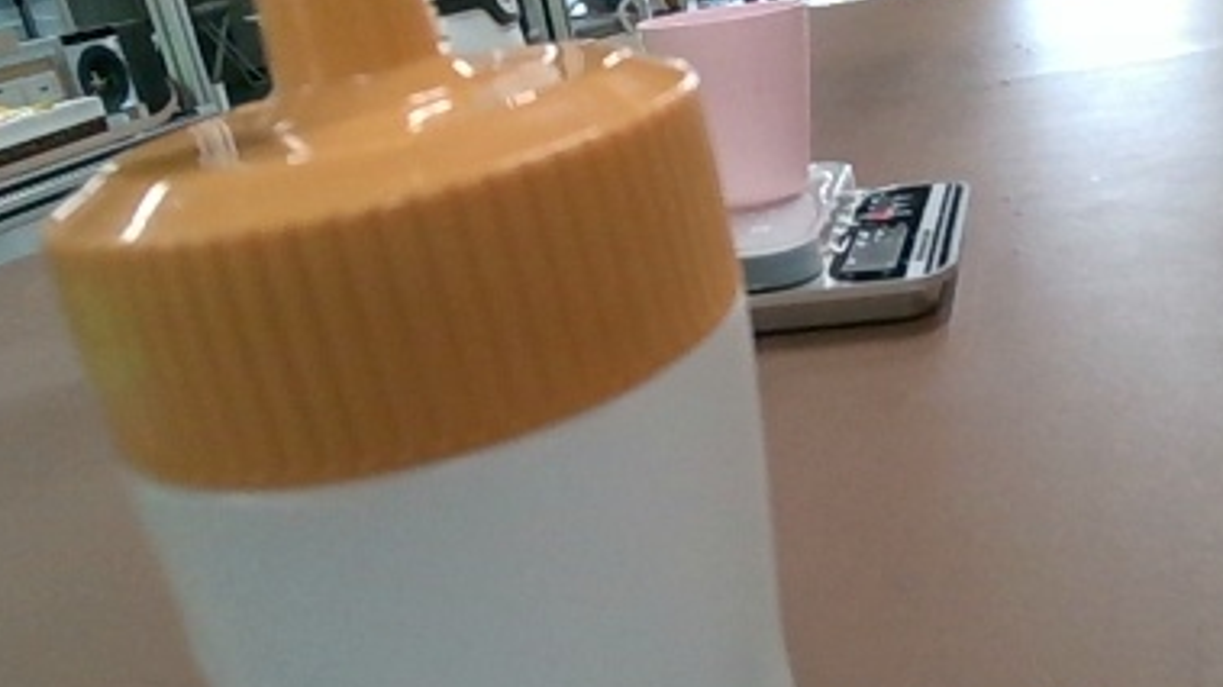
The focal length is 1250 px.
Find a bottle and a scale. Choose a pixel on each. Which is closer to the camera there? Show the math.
Bottle: pixel (498, 591), depth ~ 9.0 cm
Scale: pixel (850, 243), depth ~ 53.4 cm
Depths: 9.0 < 53.4
Closer: bottle
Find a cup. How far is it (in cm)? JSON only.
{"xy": [737, 101], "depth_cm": 53.1}
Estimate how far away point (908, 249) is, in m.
0.512
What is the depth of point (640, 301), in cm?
9.1
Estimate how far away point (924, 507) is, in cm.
34.6
